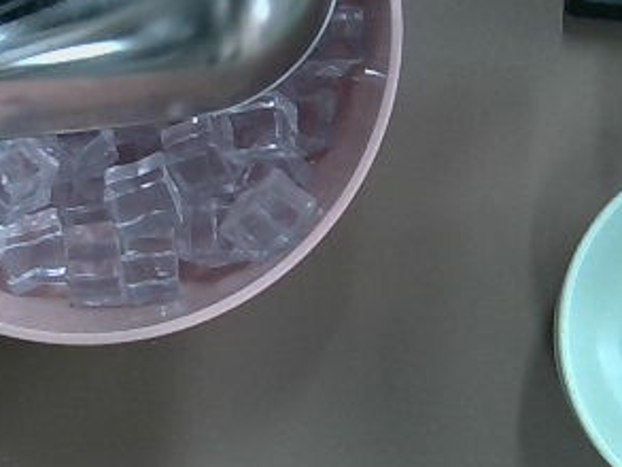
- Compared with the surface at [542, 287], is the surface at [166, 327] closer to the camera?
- yes
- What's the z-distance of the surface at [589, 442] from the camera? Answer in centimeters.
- 39.9 cm
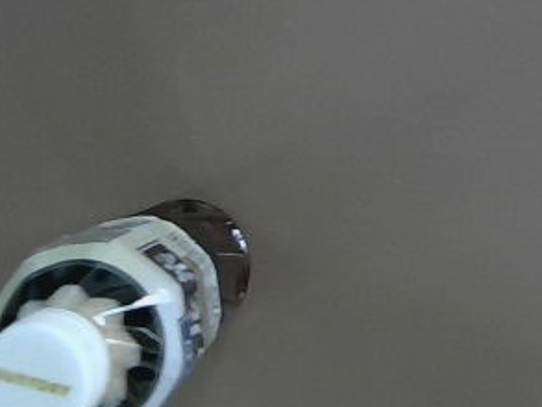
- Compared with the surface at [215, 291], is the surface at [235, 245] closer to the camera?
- no
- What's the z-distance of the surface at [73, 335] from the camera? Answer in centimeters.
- 23.1 cm
